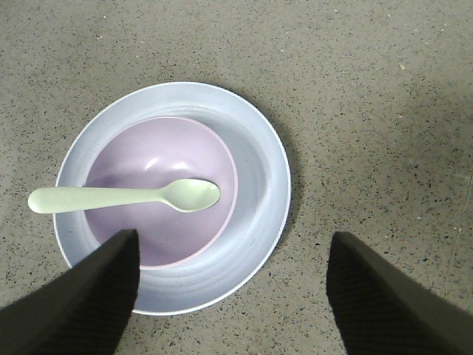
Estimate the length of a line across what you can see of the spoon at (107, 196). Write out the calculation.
Real size ≈ 15.1 cm
Edge pixels: (29, 197), (219, 195)
Size in the image = √((219 - 29)² + (197 - 195)²) = 190 px
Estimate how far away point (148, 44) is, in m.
0.44
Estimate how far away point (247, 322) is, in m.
0.31
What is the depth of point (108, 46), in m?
0.45
